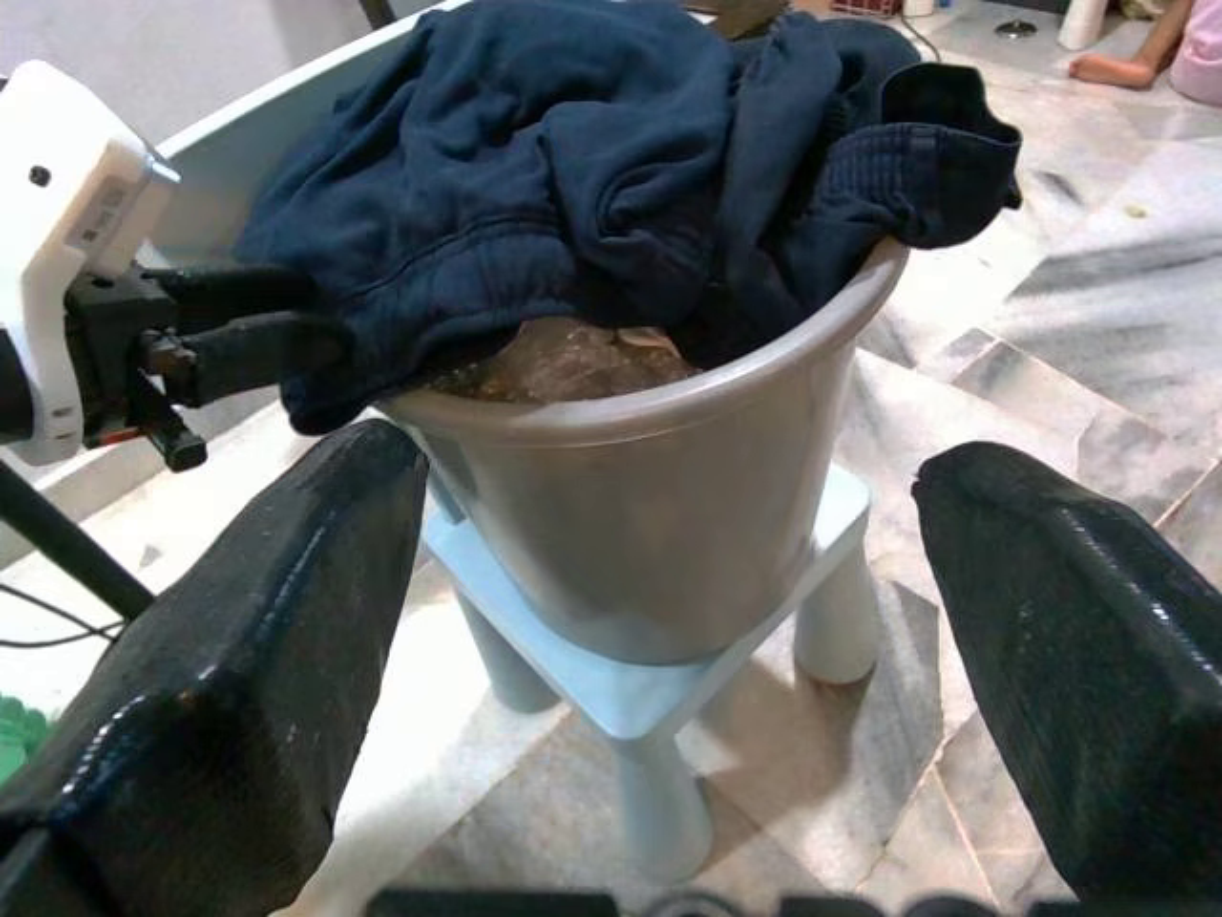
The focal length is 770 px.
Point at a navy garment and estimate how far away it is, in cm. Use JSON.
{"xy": [604, 163], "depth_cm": 31.4}
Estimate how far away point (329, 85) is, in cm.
49.2
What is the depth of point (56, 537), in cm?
75.0
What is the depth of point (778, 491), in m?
0.44
